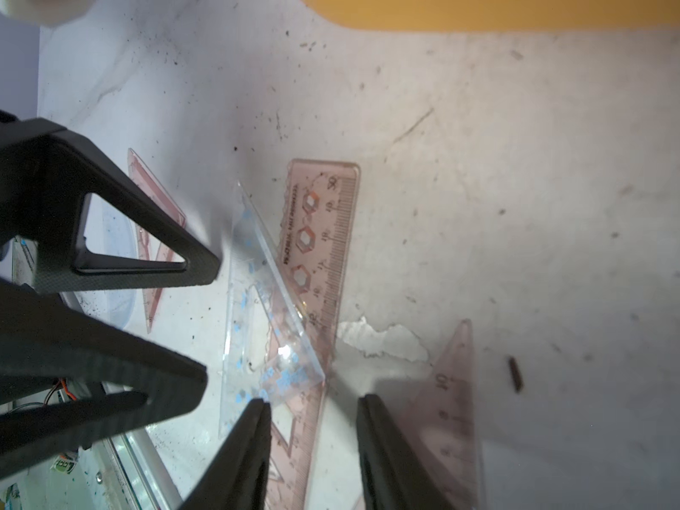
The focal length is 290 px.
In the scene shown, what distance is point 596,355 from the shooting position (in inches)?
2.76

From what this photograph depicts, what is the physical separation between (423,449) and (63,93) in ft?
1.36

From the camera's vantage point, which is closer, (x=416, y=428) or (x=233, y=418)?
(x=416, y=428)

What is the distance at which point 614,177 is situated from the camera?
0.07m

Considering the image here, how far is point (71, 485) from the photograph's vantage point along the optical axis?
0.31 m

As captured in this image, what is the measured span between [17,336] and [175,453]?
168 millimetres

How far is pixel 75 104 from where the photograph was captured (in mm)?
247

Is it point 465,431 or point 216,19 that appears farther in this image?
point 216,19

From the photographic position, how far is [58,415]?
0.234 feet

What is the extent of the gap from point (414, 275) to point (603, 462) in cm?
5.6

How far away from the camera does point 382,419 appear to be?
0.274 feet

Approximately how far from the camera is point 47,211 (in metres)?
0.10

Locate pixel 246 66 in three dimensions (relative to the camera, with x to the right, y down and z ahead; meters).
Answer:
(-0.042, -0.078, 0.122)

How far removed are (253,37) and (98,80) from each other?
0.19m

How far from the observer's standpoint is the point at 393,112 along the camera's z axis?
0.294ft

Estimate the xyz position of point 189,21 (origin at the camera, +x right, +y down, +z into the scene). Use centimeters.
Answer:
(-8.0, -11.6, 14.2)

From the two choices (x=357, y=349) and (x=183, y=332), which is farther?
(x=183, y=332)

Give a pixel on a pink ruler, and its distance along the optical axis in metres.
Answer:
(328, 247), 0.105 metres
